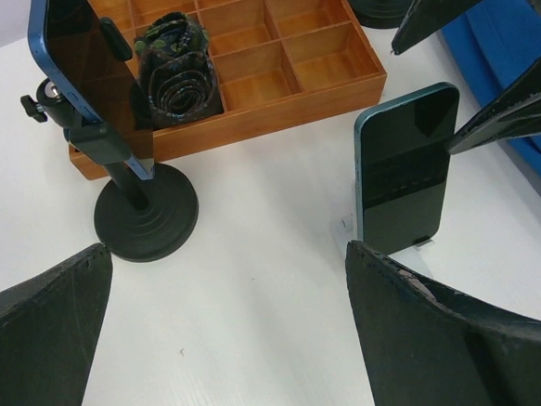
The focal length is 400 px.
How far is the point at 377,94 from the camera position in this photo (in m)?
0.454

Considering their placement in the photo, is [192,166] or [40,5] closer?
[40,5]

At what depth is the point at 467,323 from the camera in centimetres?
7.9

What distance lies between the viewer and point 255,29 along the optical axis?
52.8cm

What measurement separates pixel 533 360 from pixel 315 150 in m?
0.398

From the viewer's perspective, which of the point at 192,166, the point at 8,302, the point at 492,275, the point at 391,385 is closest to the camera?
the point at 8,302

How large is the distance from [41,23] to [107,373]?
1.001ft

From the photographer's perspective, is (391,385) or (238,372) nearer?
(391,385)

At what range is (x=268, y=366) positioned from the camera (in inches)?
14.00

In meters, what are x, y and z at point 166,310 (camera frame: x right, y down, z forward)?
(-0.101, 0.104, 0.378)

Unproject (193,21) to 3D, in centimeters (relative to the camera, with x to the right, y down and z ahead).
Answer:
(-8.8, -20.5, 44.5)

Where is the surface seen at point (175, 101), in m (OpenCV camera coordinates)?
(-0.108, -0.115, 0.446)

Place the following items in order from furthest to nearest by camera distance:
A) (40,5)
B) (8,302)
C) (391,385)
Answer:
(40,5)
(391,385)
(8,302)

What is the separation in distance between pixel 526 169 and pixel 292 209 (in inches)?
9.42

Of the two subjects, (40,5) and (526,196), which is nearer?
(40,5)

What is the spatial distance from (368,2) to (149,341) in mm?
482

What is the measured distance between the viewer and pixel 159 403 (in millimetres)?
344

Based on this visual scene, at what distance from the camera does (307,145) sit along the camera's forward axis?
0.453 metres

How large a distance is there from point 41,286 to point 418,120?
0.774 ft

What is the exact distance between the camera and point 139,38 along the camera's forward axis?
45.4 centimetres

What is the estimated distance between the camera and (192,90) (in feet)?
1.466

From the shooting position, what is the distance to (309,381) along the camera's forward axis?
1.149ft

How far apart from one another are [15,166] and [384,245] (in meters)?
0.426
